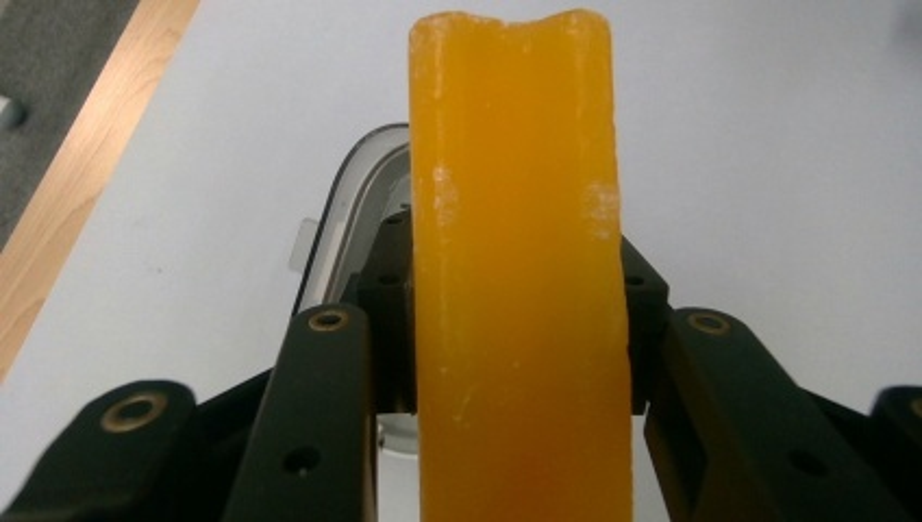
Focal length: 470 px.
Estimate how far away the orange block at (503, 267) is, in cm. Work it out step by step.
Physical span ≈ 3.4 cm
Opposite edges: (415, 271), (621, 264)
Span in pixels = √((621 − 415)² + (271 − 264)²) = 206 px
Distance = focal length × physical span / span in pixels = 470 × 3.4 / 206 = 7.8 cm
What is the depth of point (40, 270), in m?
0.279
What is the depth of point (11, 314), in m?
0.275
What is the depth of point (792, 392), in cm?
6.1
